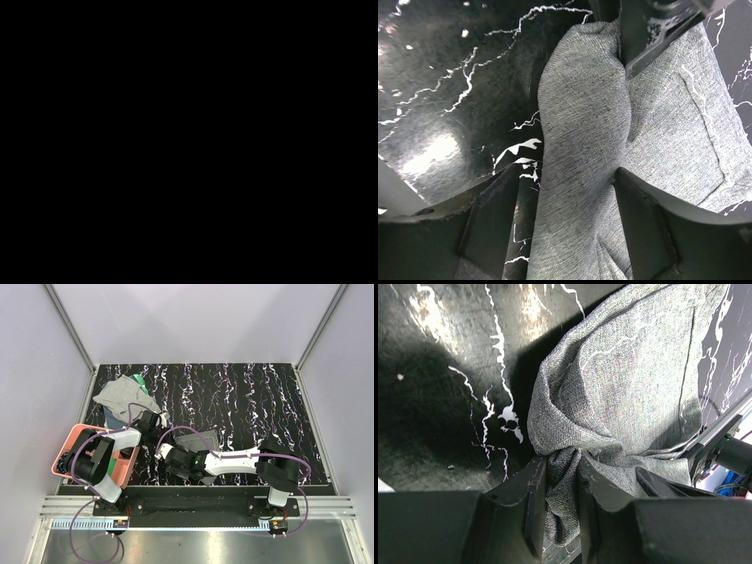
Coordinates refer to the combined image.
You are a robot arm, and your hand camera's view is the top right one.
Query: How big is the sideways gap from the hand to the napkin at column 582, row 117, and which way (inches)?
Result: right by 0.4 inches
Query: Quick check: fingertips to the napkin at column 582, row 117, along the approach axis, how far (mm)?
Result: ~13 millimeters
